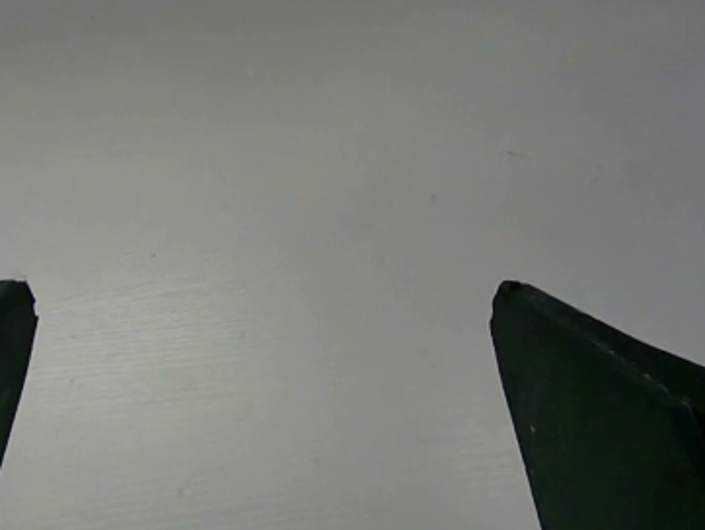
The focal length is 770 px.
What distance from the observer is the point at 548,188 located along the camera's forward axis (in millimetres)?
446

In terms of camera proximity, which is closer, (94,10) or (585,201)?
(585,201)

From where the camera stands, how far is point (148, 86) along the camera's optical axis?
48.4 centimetres

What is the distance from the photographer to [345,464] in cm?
41.3

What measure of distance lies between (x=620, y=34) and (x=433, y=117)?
0.122 meters

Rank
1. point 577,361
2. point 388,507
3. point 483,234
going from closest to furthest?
point 577,361 → point 388,507 → point 483,234

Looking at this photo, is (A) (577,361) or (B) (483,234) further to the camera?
(B) (483,234)

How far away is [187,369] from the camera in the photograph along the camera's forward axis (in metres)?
0.432

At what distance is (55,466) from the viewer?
0.422 metres

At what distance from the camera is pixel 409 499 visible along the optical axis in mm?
407

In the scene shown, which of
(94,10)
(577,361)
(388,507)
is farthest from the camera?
(94,10)

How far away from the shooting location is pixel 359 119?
1.529 feet

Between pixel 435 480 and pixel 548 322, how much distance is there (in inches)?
11.80

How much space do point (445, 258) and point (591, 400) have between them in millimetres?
330

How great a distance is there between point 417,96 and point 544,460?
0.363 metres

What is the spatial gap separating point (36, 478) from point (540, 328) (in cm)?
37.4

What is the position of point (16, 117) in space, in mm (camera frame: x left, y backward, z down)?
(225, -486, -98)

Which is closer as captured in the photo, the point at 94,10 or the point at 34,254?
the point at 34,254

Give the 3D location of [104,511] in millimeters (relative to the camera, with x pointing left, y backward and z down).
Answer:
(134, -414, 133)

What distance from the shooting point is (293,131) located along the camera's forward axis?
467 mm

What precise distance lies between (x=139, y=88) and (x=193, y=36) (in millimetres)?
51

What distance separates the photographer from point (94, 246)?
1.496 ft

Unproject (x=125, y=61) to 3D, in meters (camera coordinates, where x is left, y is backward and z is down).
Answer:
(0.151, -0.491, -0.136)
